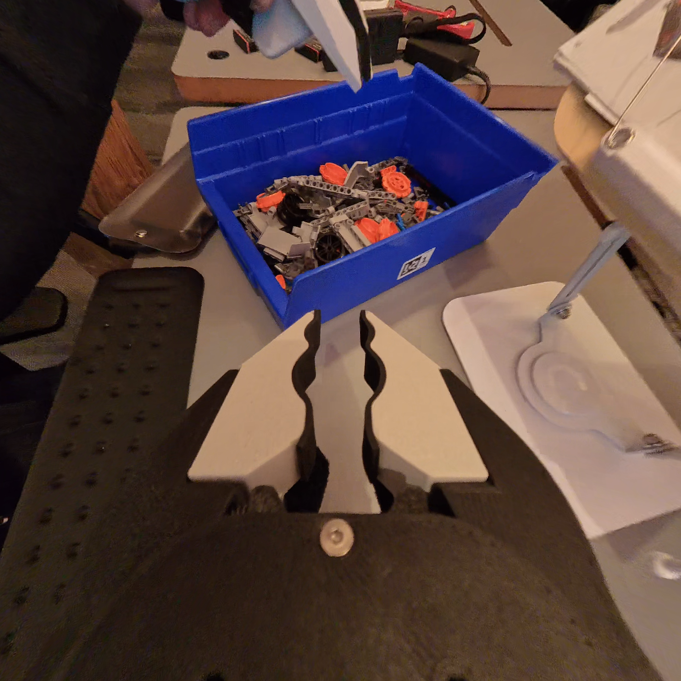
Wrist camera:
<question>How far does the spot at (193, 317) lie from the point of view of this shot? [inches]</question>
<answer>11</answer>
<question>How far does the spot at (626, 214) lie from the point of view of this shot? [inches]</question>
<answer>6</answer>
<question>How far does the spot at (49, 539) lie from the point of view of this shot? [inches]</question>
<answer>7</answer>
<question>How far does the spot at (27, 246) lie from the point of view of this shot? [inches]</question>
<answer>9</answer>
